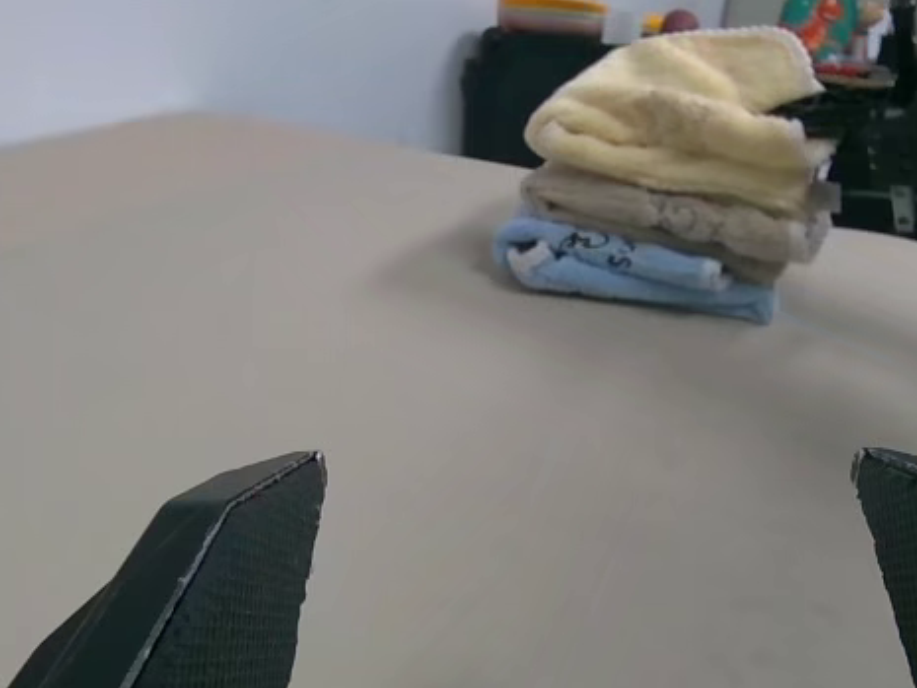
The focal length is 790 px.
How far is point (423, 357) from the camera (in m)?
0.363
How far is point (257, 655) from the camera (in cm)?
8.0
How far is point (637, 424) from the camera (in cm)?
32.3
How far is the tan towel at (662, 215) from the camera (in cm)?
44.3
